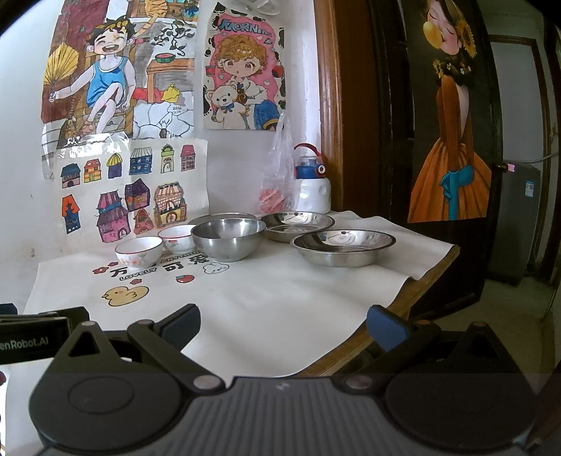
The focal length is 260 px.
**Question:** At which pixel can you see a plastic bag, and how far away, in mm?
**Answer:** column 278, row 182, 654 mm

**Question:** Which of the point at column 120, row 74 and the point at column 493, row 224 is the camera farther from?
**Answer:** point at column 493, row 224

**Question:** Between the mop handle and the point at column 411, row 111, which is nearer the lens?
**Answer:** no mop handle in this image

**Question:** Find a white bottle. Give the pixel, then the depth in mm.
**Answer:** column 312, row 182, 669 mm

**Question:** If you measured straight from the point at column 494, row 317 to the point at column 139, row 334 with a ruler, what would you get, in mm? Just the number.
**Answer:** 1713

